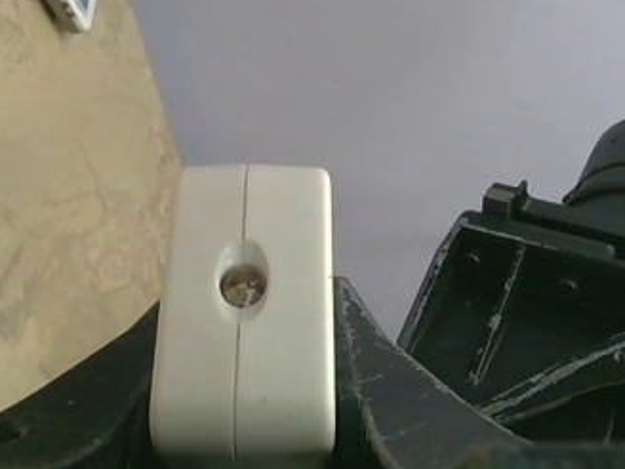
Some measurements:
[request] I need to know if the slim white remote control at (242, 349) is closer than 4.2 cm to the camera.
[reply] no
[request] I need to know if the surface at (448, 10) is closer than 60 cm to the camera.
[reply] no
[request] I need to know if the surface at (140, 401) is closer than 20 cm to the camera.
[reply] yes
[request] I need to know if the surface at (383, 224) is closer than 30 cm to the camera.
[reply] no
